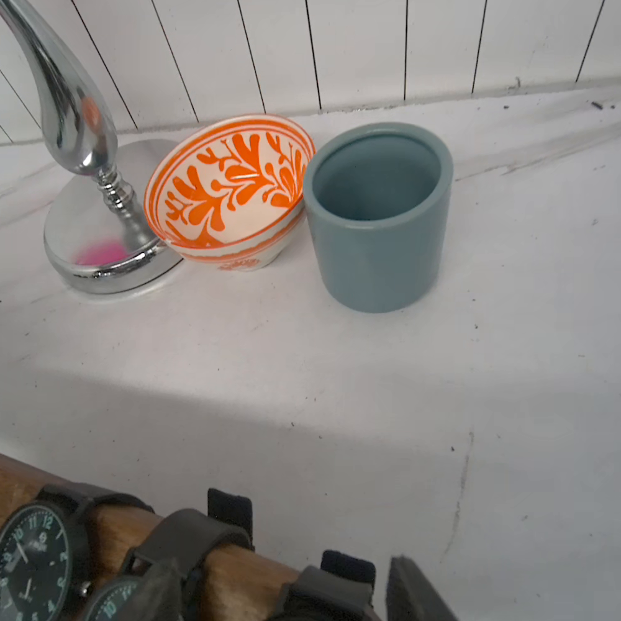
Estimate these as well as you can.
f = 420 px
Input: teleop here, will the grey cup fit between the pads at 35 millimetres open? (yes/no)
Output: no
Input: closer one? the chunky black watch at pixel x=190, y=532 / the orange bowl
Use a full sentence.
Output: Of the chunky black watch at pixel x=190, y=532 and the orange bowl, nearest the camera position is the chunky black watch.
